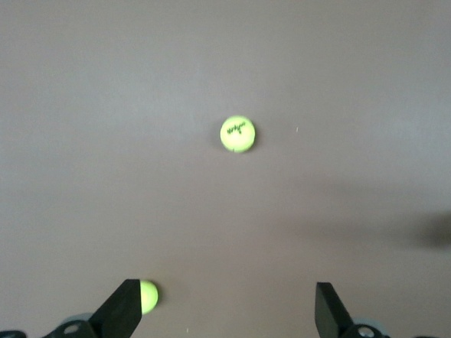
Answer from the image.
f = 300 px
Robot, how far forward along the tool axis is the ball at (237, 134) from your fingertips, in inches? Answer in JSON. Answer: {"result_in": 16.5}
